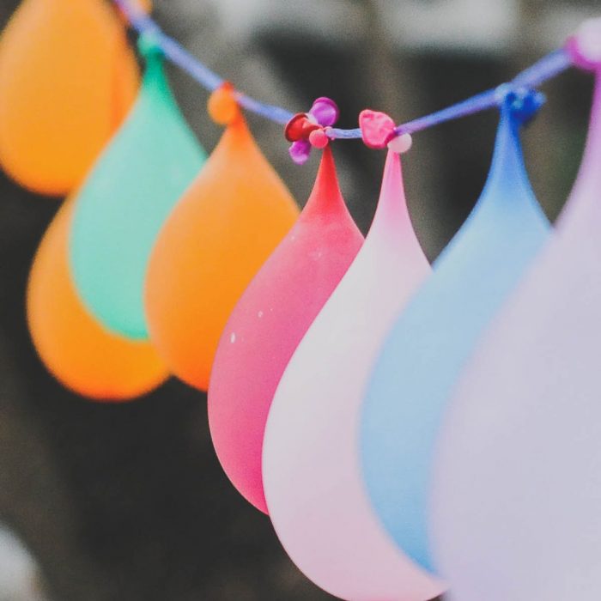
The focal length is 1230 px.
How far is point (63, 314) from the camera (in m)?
0.553
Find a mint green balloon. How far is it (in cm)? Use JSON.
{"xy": [131, 203], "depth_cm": 47.2}
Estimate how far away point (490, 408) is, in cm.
30.0
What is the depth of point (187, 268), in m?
0.422
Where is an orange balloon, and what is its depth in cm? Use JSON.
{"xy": [213, 251], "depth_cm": 42.0}
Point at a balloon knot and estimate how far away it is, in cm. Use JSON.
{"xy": [311, 129], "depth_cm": 39.2}
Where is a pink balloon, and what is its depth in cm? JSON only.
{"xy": [276, 329], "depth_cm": 38.2}
